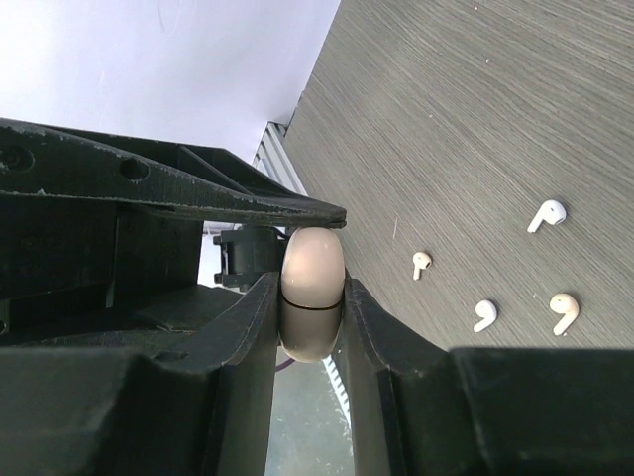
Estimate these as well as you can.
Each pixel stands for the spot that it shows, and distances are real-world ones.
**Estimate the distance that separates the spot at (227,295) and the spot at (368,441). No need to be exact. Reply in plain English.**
Taking depth into account, the spot at (227,295) and the spot at (368,441) are 14 centimetres apart.

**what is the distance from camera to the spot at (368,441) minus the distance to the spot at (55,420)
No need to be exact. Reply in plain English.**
From the viewpoint, the spot at (368,441) is farther than the spot at (55,420) by approximately 4 centimetres.

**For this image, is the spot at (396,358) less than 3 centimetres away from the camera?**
No.

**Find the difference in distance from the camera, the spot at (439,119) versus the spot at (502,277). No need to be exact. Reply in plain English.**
From the camera, the spot at (439,119) is more distant than the spot at (502,277) by 6 centimetres.

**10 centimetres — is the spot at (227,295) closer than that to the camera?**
No.

